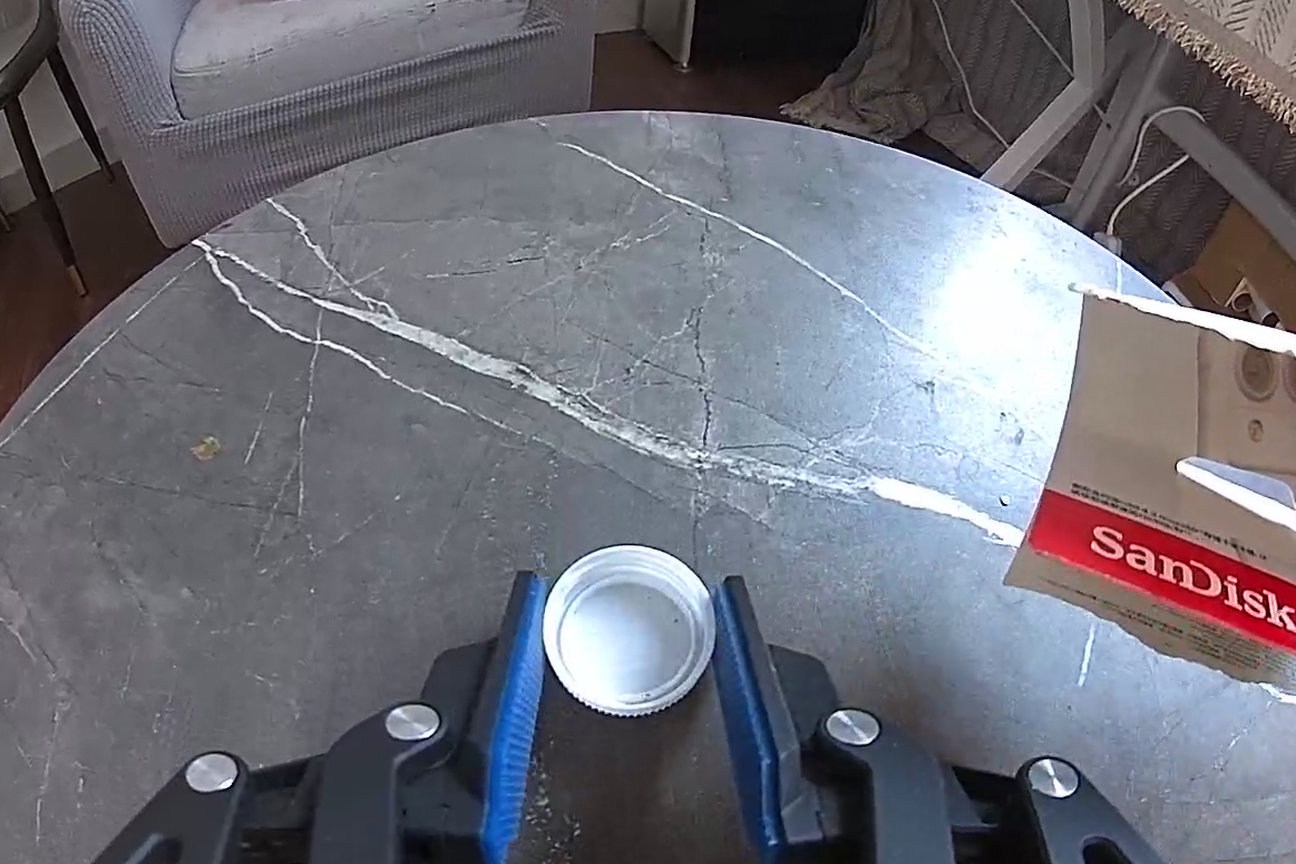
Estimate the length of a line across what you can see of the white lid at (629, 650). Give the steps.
Real size ≈ 3.2 cm
Endpoints: (629, 545), (629, 717)
Size in the image = 717 - 545 = 172 px
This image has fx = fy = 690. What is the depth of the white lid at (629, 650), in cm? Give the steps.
Depth = focal length · real size / size in the image = 690 · 3.2 / 172 = 12.8 cm
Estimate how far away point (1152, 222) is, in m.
0.799
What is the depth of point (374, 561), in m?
0.136
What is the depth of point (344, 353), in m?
0.169
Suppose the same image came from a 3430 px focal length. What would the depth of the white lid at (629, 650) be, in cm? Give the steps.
Depth = focal length · real size / size in the image = 3430 · 3.2 / 172 = 63.8 cm
